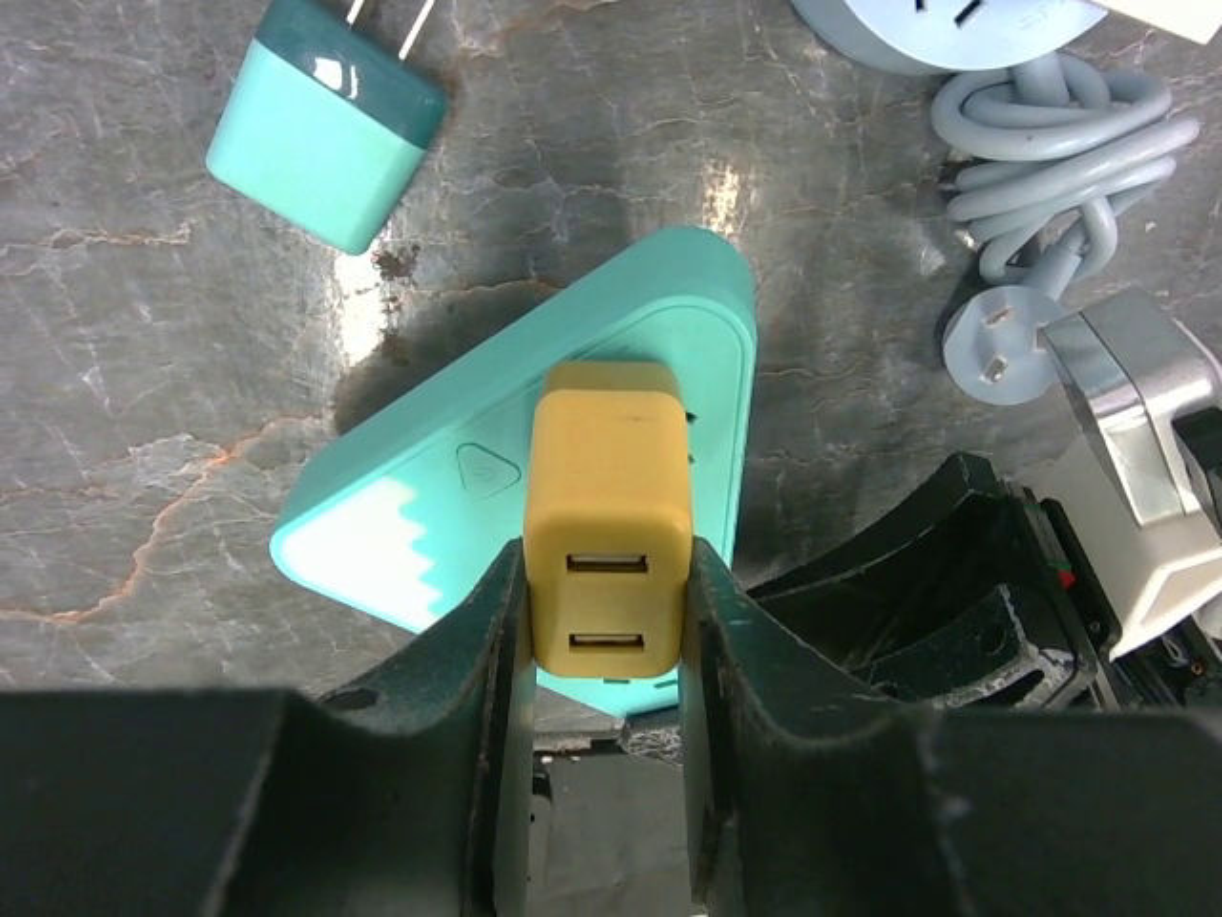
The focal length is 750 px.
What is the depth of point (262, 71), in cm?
16.0
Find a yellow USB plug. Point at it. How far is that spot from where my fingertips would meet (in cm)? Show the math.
Where the fingertips would meet: at (613, 555), depth ≈ 14.9 cm
Yellow USB plug: at (608, 516), depth ≈ 11.6 cm
Forward = object depth - fingertip depth = 11.6 - 14.9 = -3.3 cm
Right of the fingertips ≈ 0.0 cm
Down from the fingertips ≈ -1.0 cm
Total distance = sqrt(forward^2 + right^2 + down^2) = sqrt((-3.3)^2 + 0.0^2 + (-1.0)^2) = 3.4 cm
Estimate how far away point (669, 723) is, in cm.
21.8
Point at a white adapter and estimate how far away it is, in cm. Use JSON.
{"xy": [1146, 440], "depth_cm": 15.5}
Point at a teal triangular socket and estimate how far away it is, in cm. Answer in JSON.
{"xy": [411, 545], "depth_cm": 18.0}
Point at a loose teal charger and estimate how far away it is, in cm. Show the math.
Location: (325, 115)
Edges: (272, 209), (369, 42)
Span in pixels = sqrt((369 - 272)^2 + (209 - 42)^2) = 193 px
True span ≈ 4.4 cm
Depth = focal length * true span / span in pixels = 750 * 4.4 / 193 = 17.1 cm
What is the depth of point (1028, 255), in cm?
23.6
